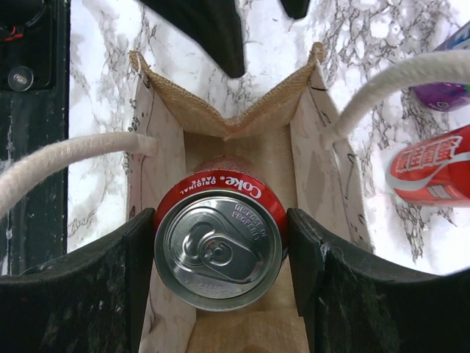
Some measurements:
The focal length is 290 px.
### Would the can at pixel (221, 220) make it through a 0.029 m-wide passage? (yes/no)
no

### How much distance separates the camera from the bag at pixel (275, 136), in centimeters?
roughly 31.5 cm

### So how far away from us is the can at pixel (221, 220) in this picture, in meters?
roughly 0.119 m

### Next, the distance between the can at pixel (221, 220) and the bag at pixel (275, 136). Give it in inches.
roughly 8.3 in

